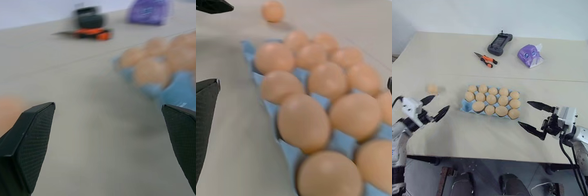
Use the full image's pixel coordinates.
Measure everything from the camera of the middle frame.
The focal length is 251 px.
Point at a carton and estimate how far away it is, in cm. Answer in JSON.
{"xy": [249, 51], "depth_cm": 32.2}
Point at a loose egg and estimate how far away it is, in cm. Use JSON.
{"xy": [273, 12], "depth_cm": 47.3}
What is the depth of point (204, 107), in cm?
8.5
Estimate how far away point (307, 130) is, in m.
0.197
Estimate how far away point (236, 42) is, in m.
0.398
